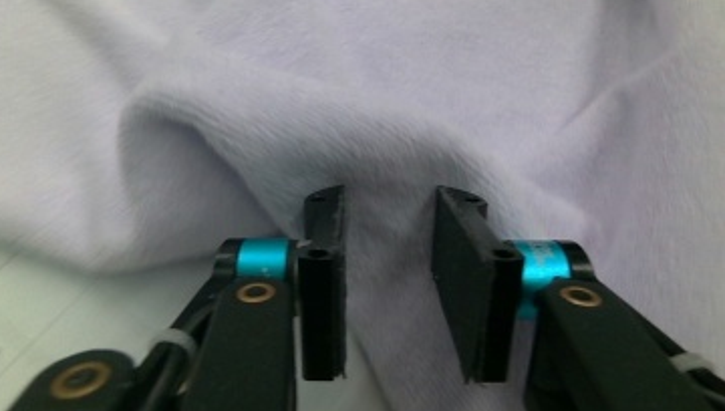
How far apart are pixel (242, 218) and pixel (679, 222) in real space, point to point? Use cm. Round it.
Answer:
11 centimetres
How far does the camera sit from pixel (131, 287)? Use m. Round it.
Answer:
0.12 metres
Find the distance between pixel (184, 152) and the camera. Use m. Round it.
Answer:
0.10 metres
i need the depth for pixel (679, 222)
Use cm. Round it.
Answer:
12 centimetres
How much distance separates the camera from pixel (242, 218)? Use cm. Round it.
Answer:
11 centimetres
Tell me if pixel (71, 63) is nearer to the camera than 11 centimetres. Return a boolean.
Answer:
false
